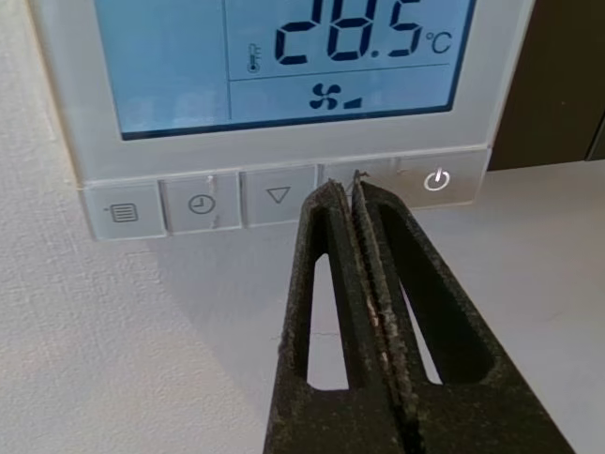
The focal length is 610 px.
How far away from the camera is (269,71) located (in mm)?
114

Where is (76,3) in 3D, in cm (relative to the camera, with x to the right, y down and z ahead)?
(-3.7, -3.7, 9.8)

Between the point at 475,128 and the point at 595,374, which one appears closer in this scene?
the point at 475,128

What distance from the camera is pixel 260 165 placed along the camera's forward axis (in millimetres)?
125

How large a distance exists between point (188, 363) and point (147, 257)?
4.9 cm

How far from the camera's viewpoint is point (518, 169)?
0.549ft

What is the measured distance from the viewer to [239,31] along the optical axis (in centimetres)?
10.8

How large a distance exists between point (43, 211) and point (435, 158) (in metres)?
0.094

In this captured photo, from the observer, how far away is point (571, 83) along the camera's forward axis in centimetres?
13.7

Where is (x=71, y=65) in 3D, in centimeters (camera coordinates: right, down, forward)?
(-4.0, -2.8, 10.4)

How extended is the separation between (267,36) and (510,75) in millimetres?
51

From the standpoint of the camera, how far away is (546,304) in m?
0.210

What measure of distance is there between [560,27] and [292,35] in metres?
0.056

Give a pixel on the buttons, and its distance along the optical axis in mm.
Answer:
[280, 196], 130 mm

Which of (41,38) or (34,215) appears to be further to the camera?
(34,215)

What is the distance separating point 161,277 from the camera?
0.552ft

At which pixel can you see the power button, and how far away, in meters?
(437, 180), 0.136 meters

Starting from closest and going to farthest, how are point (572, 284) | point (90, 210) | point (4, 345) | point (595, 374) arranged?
point (90, 210) → point (4, 345) → point (572, 284) → point (595, 374)

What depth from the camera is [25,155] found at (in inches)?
5.31
